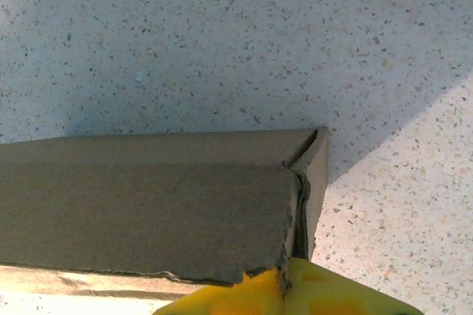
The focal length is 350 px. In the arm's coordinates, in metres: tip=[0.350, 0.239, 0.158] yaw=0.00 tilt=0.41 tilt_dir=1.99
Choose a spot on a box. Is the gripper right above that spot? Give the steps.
Box: at (162, 216)
Where the gripper would land: (321, 183)
Offset right in the image ≈ -0.032 m
Offset up in the image ≈ 0.017 m (as if seen from straight overhead; perspective puts the point's pixel below the landing spot)
Image right, in the arm's axes = (cos(yaw), sin(yaw)) = (cos(0.00), sin(0.00)) = (1.000, 0.000)
Image up, in the arm's axes = (-sin(yaw), cos(yaw)) = (0.000, 1.000)
Move = offset right × image right + offset up × image up = -0.032 × (1.000, 0.000) + 0.017 × (0.000, 1.000) = (-0.032, 0.017) m
New position = tip + move = (0.350, 0.239) + (-0.032, 0.017) = (0.318, 0.256) m
Distance to move = √((-0.032)² + 0.017²) = 0.036 m
Lined up (within 0.02 m)? 0.036 ≥ 0.02, so no
